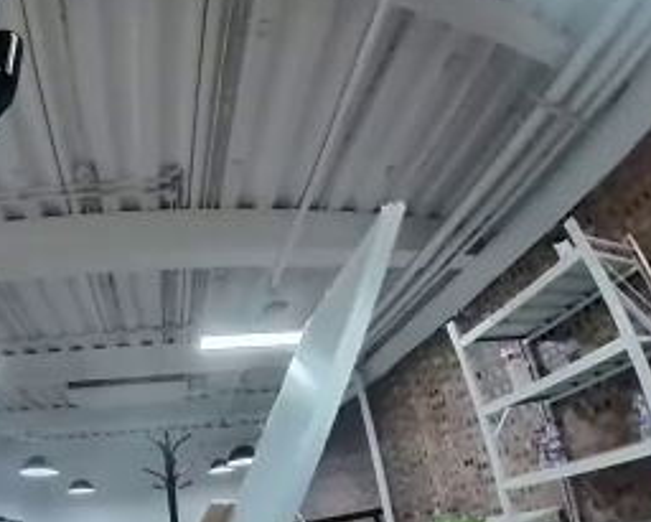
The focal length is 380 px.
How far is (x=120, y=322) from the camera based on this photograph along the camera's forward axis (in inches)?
130.77

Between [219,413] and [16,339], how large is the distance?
2873mm

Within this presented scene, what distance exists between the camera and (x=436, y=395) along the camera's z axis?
11.493 ft

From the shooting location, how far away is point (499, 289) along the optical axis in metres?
3.007

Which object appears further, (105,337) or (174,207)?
(105,337)

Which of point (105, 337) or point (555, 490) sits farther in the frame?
point (105, 337)

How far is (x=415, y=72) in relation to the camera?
2.223 metres

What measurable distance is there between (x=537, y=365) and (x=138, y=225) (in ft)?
9.363

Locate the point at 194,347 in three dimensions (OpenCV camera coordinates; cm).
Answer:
(-139.3, 89.5, 387.7)

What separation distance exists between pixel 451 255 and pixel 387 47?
1.582 meters

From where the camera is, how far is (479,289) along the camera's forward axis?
3169 millimetres

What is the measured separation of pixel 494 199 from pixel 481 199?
10.3 centimetres

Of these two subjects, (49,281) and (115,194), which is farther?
(49,281)

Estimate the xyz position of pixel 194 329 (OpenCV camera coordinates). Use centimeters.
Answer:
(-135.7, 68.5, 381.1)

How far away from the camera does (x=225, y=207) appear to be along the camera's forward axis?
2643 millimetres

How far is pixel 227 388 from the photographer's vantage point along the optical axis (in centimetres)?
464.7

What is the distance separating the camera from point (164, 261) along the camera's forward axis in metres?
2.318

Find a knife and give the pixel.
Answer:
(319, 375)
